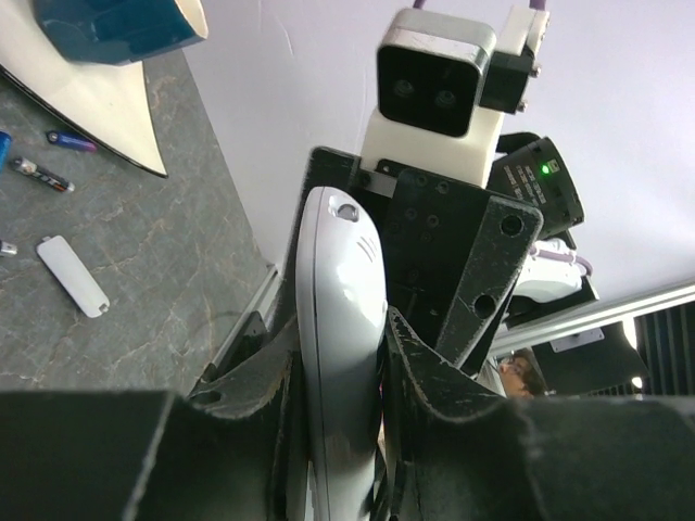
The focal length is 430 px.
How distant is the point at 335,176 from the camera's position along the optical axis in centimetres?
17.9

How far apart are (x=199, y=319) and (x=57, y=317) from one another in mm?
196

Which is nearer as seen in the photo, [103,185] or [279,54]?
[103,185]

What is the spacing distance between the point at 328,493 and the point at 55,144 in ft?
1.120

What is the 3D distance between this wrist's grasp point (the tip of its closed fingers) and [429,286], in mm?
52

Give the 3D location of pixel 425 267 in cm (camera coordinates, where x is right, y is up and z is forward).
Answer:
(3.1, -0.3, 18.6)

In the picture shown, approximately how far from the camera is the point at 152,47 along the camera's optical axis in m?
0.351

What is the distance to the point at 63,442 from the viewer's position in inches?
1.25

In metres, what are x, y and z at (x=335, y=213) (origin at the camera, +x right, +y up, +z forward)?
(-0.004, 0.011, 0.096)

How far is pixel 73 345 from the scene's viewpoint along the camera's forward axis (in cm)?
28.1

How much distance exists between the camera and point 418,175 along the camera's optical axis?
182mm

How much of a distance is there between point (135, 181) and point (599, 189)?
0.766 m

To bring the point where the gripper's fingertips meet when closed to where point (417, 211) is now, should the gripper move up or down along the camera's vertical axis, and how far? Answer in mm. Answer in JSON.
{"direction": "up", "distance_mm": 41}

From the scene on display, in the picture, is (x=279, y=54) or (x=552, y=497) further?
(x=279, y=54)

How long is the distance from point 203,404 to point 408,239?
0.130 m

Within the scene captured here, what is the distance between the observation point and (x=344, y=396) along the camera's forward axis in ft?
0.313

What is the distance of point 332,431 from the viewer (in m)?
0.097

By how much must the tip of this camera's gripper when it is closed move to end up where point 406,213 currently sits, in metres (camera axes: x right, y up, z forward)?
(0.025, 0.040, 0.036)

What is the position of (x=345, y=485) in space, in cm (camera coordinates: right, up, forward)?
(-0.2, -5.5, 10.3)

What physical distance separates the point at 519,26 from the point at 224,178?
1.956ft

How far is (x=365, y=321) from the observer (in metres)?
0.090

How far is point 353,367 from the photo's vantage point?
94 mm

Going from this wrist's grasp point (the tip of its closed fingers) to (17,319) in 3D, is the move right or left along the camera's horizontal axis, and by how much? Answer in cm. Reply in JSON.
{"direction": "left", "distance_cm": 19.5}

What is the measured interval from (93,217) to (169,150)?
20.7 centimetres

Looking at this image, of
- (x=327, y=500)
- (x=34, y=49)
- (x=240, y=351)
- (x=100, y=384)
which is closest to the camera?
(x=327, y=500)

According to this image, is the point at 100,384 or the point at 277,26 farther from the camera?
the point at 277,26

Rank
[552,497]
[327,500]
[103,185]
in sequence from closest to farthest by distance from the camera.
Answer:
1. [552,497]
2. [327,500]
3. [103,185]
